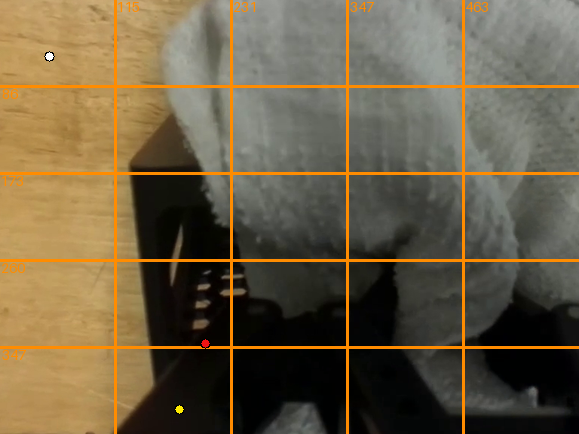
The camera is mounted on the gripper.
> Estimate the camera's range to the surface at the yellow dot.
9.4 cm
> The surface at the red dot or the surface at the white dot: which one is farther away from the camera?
The surface at the white dot
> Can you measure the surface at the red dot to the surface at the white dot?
18.8 cm
